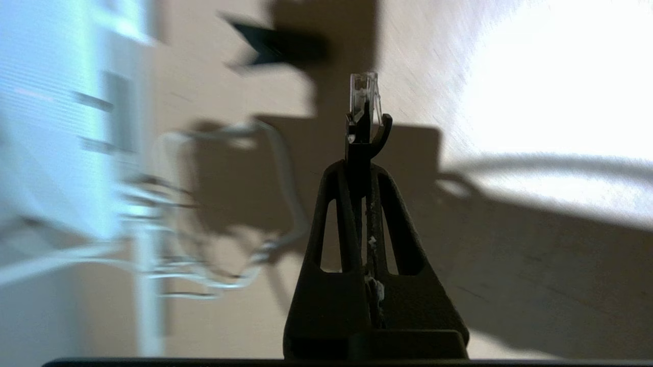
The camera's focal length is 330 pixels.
Range to the surface at <29, 344>? A rough figure will do.
353 millimetres
Straight-line distance, the surface at <20, 322> to the surface at <32, 338>? A rough figure will do.
28 millimetres
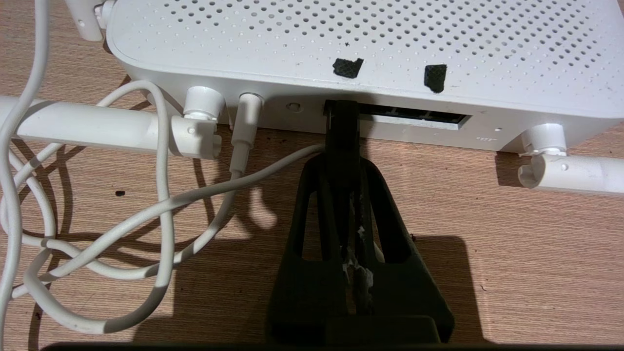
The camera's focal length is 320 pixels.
Range to the surface at <534, 299>? A rough figure will do.
119 millimetres
Straight-line distance, the surface at <78, 148> to the surface at <534, 299>? A rough figure will do.
189 millimetres
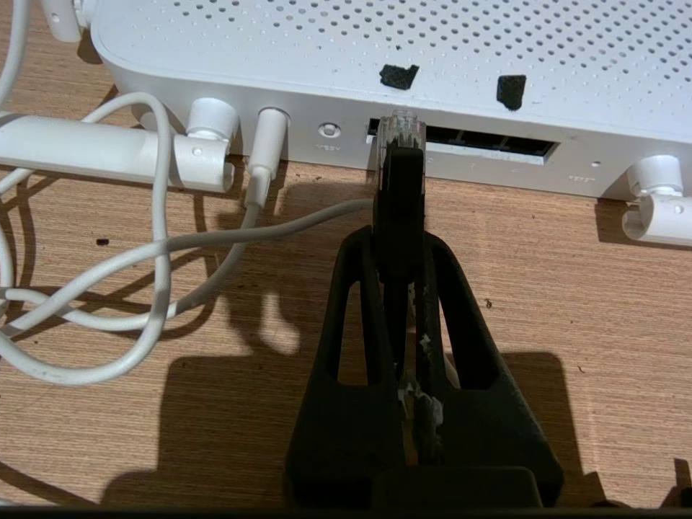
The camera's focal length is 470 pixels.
Range to the desk seen at <612, 325>? A rough figure will do.
139 millimetres
Straight-line distance, the desk seen at <612, 325> to the surface at <496, 442>? A rough figure will do.
88 millimetres
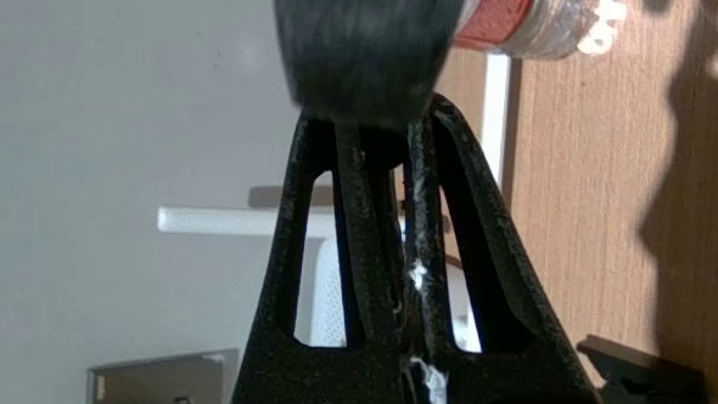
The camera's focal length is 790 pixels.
Range to the wall socket seen at <138, 396>? A rough figure will do.
500 millimetres
Straight-line distance, the surface at <538, 35> to the wall socket seen at <138, 396>? A rough figure will do.
325 millimetres
